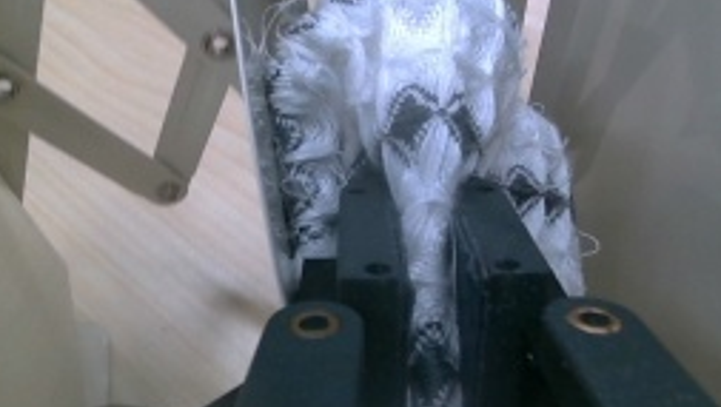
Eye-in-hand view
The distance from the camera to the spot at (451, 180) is 0.108 meters.
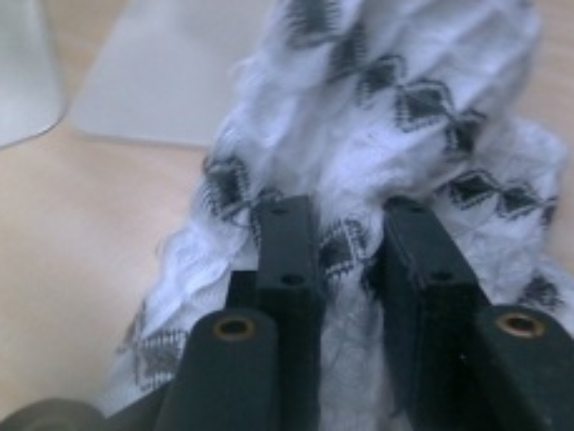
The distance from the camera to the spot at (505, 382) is 0.060 meters.
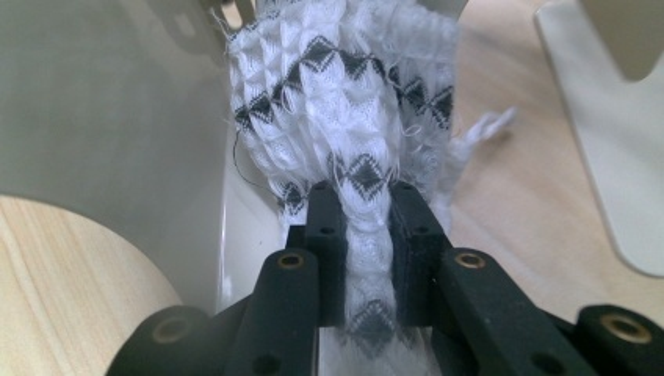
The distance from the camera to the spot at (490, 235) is 0.125 meters.
